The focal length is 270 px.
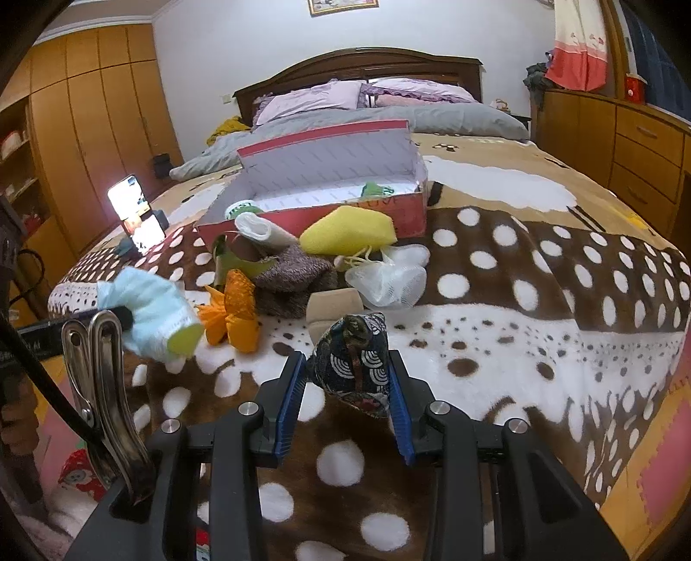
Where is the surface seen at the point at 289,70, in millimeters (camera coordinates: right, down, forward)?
(-476, -1836, 1625)

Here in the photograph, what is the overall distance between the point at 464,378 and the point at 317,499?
0.113m

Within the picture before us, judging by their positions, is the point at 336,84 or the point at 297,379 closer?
the point at 297,379

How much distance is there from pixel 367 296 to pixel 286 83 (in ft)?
7.820

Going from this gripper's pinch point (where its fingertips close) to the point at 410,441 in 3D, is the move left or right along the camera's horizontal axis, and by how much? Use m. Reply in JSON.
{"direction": "right", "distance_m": 0.017}

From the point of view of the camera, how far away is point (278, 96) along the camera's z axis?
4.766ft

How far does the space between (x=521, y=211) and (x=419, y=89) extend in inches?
57.22

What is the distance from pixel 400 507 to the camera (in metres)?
0.101

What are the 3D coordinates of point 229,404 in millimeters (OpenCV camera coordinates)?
(-80, 78, 158)

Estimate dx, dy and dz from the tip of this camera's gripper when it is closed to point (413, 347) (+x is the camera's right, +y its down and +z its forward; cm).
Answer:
(4.6, 0.3, 4.8)

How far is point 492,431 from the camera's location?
0.065 m

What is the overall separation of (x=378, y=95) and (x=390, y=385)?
66.25 inches

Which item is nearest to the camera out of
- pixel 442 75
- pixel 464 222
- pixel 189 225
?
pixel 464 222

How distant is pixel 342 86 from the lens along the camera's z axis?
1324 mm

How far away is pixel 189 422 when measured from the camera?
148 millimetres

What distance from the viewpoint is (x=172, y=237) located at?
39.6 cm

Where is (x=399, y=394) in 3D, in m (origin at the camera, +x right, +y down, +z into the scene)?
(0.018, 0.036, 0.085)

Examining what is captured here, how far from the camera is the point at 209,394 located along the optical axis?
0.165 m

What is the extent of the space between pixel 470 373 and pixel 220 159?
4.183ft

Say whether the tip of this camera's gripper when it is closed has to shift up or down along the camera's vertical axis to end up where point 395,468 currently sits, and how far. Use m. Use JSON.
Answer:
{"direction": "down", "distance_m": 0.058}

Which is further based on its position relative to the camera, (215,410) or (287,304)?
(287,304)

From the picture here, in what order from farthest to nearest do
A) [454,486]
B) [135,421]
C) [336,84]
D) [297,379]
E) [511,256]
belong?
1. [336,84]
2. [511,256]
3. [135,421]
4. [297,379]
5. [454,486]

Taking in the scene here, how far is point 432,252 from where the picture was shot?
241 millimetres

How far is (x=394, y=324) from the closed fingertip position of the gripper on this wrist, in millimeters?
73

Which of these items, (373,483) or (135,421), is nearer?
(373,483)

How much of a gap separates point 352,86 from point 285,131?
29.32 inches

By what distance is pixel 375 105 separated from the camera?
4.247ft
